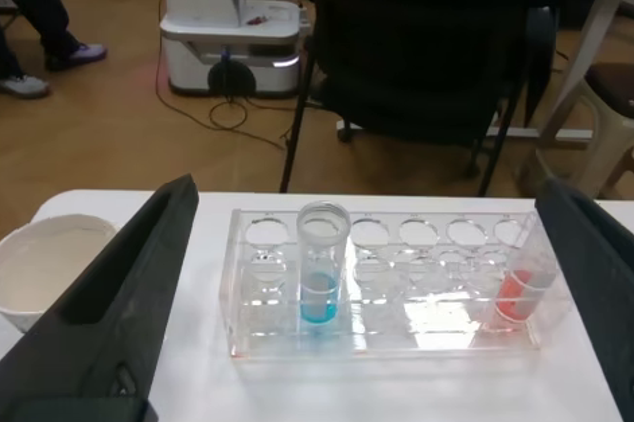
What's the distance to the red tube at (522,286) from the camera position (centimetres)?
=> About 29.2 cm.
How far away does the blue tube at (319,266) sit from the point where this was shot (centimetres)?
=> About 25.9 cm.
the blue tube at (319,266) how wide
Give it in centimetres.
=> About 2.7 cm.
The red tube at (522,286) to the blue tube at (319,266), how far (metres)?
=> About 0.141 m.
